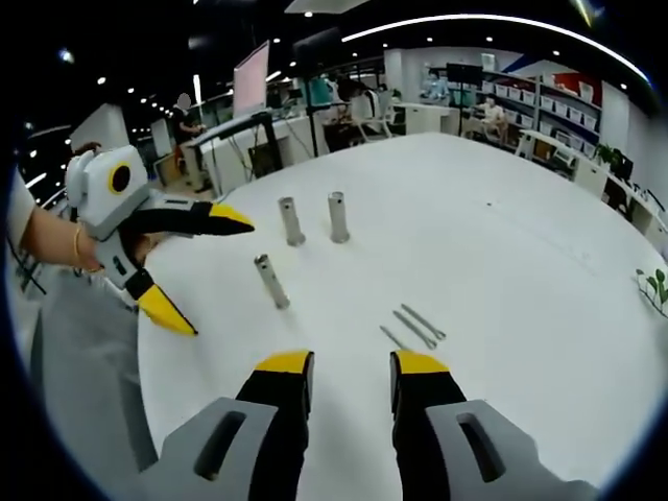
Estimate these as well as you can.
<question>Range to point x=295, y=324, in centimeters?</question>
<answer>Maybe 20.0 centimeters.</answer>
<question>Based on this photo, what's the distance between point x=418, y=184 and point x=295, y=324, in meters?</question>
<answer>Around 0.350 meters.</answer>
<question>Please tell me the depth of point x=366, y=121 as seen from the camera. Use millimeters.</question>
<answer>Approximately 2010 millimeters.</answer>
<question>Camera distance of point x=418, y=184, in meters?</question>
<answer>About 0.408 meters from the camera.</answer>
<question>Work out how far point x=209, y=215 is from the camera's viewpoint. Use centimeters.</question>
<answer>I'd estimate 17.5 centimeters.</answer>
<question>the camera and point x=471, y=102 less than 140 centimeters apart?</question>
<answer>no</answer>
